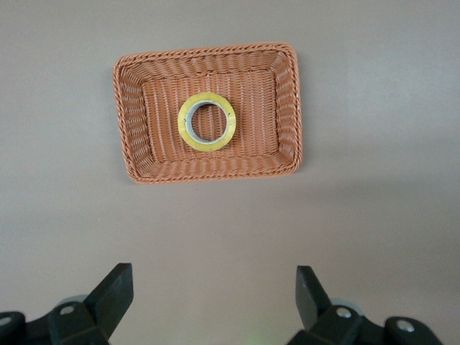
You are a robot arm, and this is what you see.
Would a photo of the brown basket at column 256, row 75 taken from the same distance as one of the tape show it smaller?
Answer:
no
If both were equally far from the lens, would the brown basket at column 256, row 75 block more of the view behind it than the tape?
Answer:
yes
